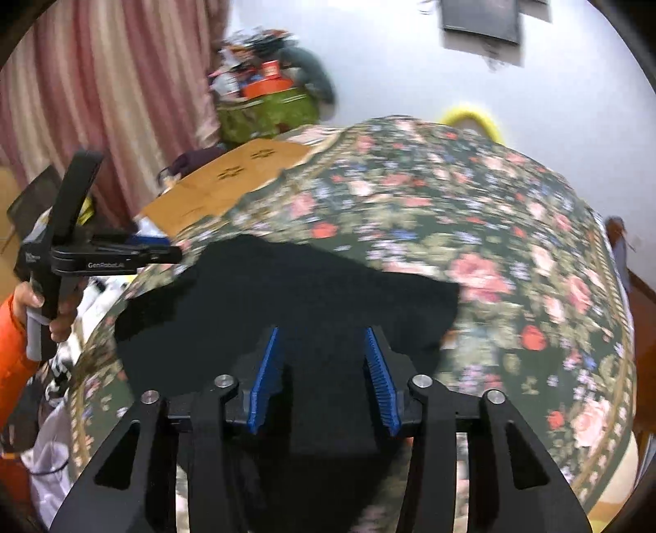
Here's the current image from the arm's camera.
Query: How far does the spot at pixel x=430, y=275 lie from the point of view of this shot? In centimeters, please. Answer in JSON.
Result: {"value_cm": 20.6}
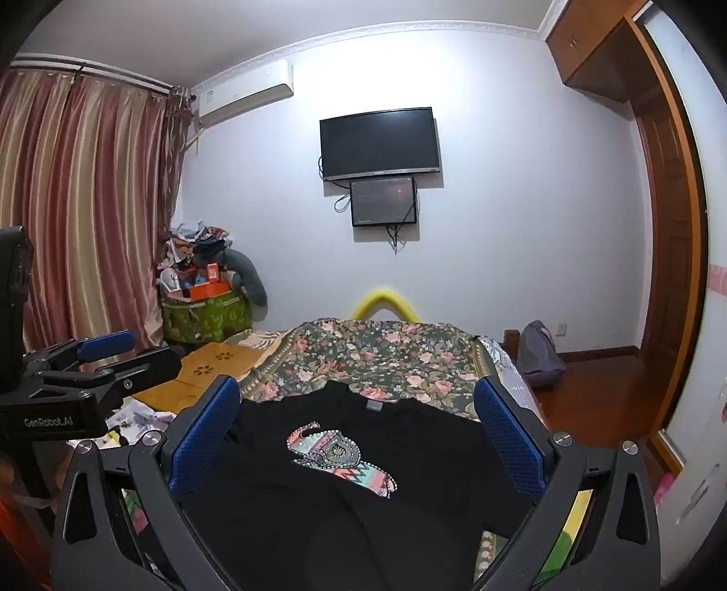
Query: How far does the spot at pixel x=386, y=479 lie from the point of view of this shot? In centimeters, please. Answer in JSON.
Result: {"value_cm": 35.5}
